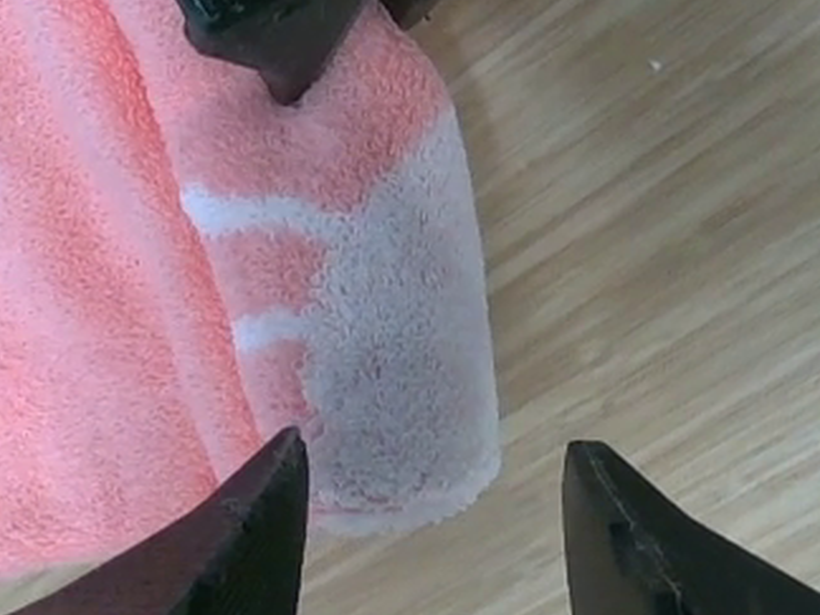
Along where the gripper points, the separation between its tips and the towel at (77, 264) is 6 centimeters.
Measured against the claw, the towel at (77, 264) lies left.
